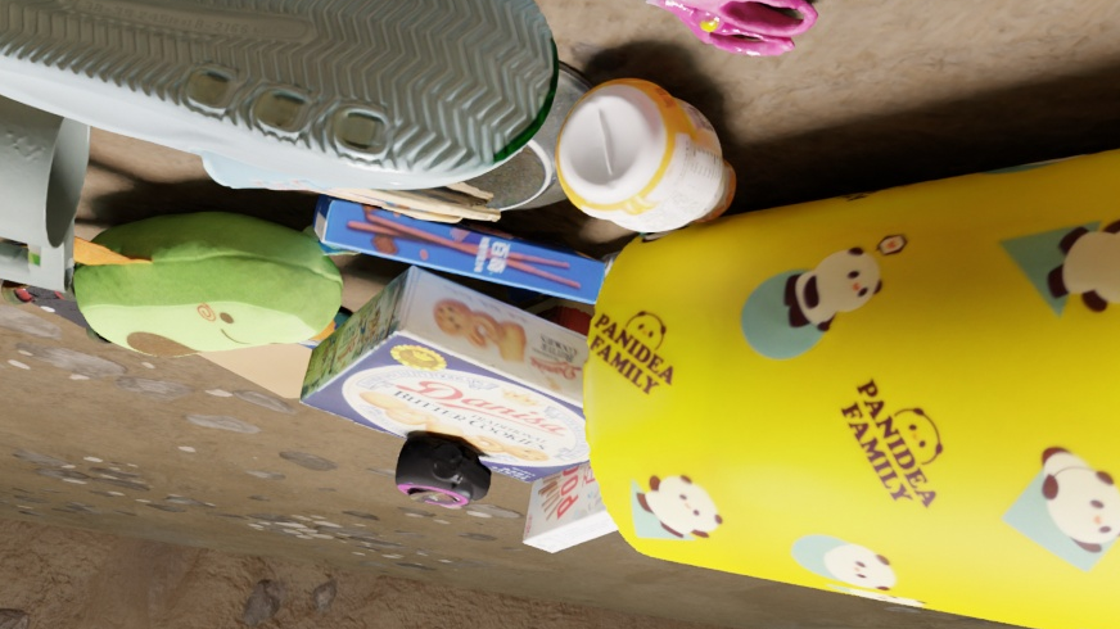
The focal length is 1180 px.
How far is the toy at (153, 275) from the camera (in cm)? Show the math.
Edge pixels: (3, 293), (337, 269)
Real span ≈ 21.6 cm
Span in the image = √((337 − 3)² + (293 − 269)²) = 335 px
Depth = focal length × real span / span in the image = 1180 × 21.6 / 335 = 76.1 cm
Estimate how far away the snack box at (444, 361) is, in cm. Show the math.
Edge pixels: (312, 352), (589, 449)
Real span ≈ 18.7 cm
Span in the image = √((589 − 312)² + (449 − 352)²) = 293 px
Depth = focal length × real span / span in the image = 1180 × 18.7 / 293 = 75.3 cm
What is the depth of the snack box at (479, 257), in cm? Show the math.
Edge pixels: (313, 220), (602, 281)
Real span ≈ 16.9 cm
Span in the image = √((602 − 313)² + (281 − 220)²) = 295 px
Depth = focal length × real span / span in the image = 1180 × 16.9 / 295 = 67.6 cm
